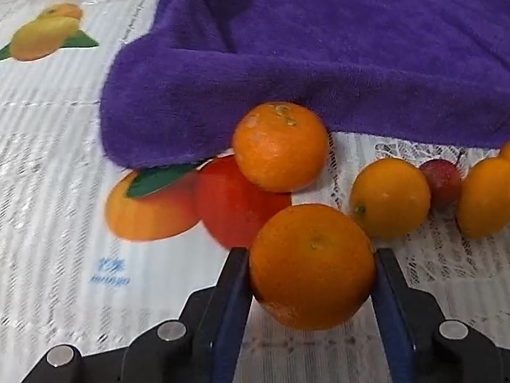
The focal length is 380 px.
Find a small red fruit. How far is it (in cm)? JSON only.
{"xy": [442, 175], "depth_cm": 16.7}
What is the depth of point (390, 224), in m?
0.150
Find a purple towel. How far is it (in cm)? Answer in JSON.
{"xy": [390, 38], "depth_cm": 25.0}
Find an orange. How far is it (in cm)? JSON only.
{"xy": [311, 267], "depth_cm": 10.0}
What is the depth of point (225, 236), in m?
0.151
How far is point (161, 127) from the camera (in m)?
0.156
